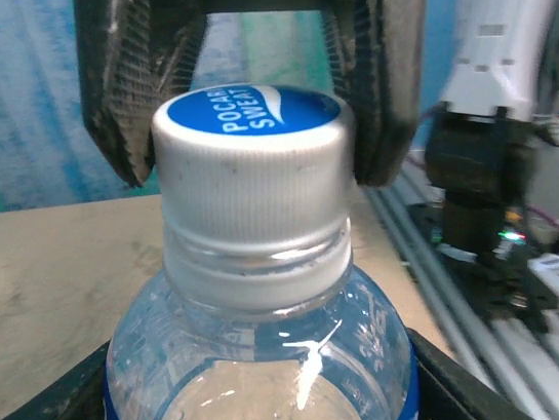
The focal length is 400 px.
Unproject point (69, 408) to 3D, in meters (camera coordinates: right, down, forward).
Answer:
(-0.033, 0.031, 0.061)

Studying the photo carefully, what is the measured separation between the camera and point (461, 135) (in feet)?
1.135

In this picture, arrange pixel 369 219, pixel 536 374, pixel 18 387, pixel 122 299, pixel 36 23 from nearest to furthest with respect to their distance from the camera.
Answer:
1. pixel 536 374
2. pixel 18 387
3. pixel 122 299
4. pixel 369 219
5. pixel 36 23

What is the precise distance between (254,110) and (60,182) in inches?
29.63

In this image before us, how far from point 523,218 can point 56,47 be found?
0.661m

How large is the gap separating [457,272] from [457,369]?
1.146 feet

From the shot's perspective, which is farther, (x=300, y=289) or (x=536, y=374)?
(x=536, y=374)

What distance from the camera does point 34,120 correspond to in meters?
0.647

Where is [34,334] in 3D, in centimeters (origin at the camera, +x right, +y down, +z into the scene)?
(-24.1, 12.2, 38.0)

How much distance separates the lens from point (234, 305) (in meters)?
0.061

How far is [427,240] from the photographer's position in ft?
1.495

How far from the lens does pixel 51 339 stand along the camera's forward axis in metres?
0.372

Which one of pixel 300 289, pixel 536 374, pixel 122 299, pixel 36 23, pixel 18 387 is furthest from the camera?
pixel 36 23

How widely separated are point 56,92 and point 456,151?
599 mm

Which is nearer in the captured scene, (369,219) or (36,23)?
(369,219)

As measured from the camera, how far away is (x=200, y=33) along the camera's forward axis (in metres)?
0.094

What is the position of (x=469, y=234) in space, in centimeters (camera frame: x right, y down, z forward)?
(18.0, 2.3, 38.7)

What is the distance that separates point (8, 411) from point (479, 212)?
0.432 meters

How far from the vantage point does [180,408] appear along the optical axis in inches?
2.49

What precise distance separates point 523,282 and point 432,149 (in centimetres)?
14.4

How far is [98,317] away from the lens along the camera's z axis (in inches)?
15.47

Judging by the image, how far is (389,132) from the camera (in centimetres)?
5.0
